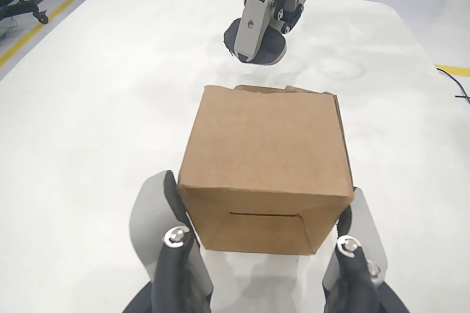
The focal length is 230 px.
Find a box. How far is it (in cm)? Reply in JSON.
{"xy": [266, 143], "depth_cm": 11.0}
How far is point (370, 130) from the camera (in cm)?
24.3
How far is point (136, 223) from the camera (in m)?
0.085
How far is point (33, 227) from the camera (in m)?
0.164
